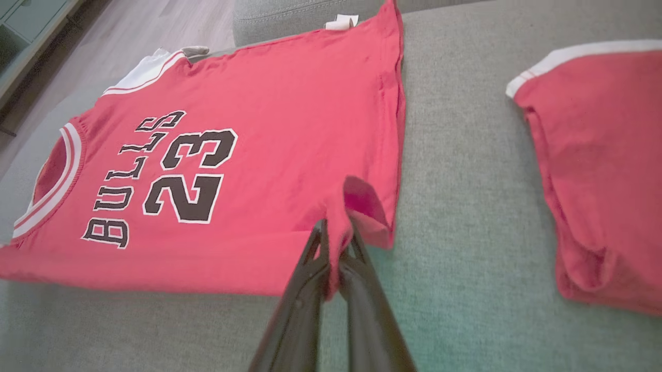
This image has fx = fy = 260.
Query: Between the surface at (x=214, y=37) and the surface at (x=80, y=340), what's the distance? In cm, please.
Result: 125.6 centimeters
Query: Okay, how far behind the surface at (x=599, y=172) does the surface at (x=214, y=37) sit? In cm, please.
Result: 96.5 centimeters
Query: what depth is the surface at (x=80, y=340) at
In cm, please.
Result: 20.2 centimeters
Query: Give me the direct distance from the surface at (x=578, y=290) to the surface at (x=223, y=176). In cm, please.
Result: 23.5 centimeters
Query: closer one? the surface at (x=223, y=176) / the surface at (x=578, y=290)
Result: The surface at (x=578, y=290)
